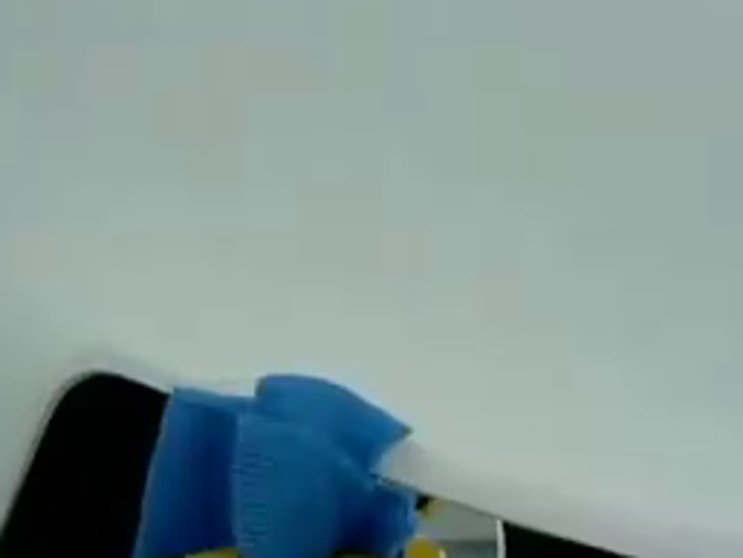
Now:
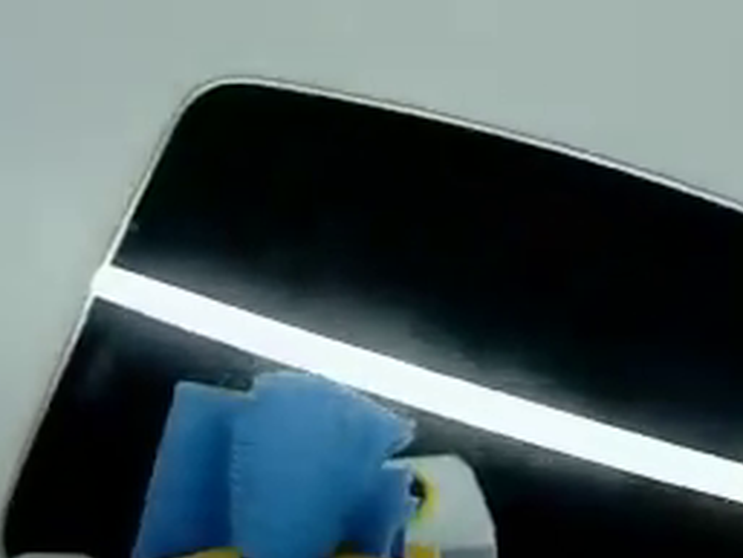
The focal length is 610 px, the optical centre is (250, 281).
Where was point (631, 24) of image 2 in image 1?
[620, 280]
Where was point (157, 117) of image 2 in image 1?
[37, 386]
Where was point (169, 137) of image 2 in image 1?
[43, 428]
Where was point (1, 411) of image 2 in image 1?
out of view
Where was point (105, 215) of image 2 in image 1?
out of view
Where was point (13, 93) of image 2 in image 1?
out of view
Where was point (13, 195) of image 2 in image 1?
out of view
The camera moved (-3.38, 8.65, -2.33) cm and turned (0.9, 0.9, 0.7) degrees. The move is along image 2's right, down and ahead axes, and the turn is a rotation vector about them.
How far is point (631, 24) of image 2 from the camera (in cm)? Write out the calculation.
In image 1: (620, 280)
Lens distortion: too large to triangulate
Estimated depth ≈ 16.1 cm
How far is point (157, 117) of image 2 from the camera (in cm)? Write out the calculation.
In image 1: (37, 386)
Lens distortion: too large to triangulate
Estimated depth ≈ 18.9 cm
